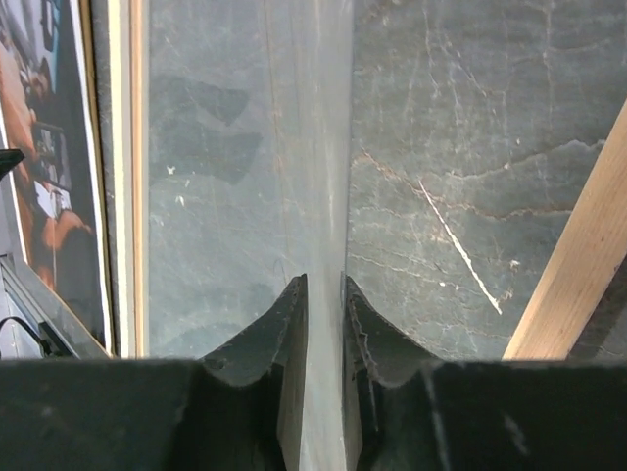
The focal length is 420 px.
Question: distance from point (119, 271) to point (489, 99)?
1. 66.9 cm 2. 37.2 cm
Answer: 2

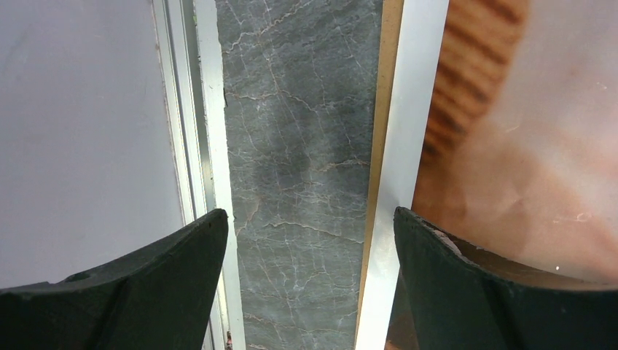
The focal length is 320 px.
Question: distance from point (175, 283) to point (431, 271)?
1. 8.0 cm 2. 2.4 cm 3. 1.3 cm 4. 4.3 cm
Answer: 1

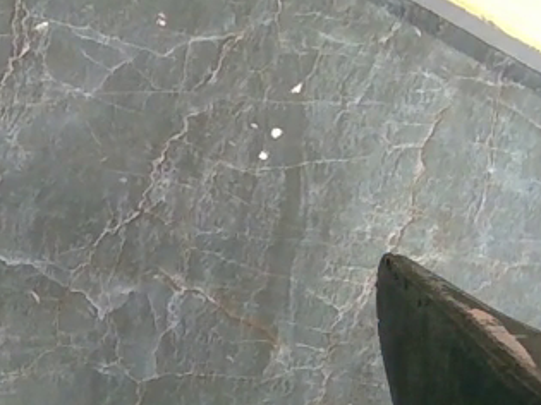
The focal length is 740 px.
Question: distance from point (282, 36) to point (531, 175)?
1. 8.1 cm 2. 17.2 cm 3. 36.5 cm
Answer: 1

